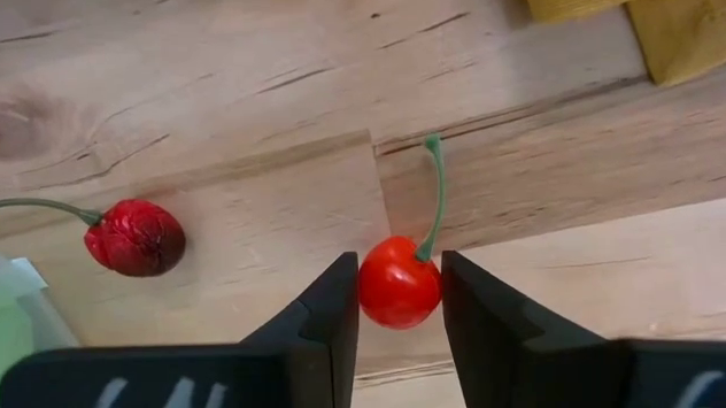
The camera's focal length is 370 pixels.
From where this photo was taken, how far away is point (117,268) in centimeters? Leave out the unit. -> 10.3
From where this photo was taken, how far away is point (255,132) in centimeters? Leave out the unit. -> 10.3
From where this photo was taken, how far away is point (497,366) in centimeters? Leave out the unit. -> 6.6
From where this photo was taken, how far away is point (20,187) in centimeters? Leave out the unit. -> 11.0
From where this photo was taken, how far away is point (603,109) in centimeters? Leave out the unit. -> 10.1
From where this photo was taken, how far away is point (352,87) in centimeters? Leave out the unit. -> 9.9
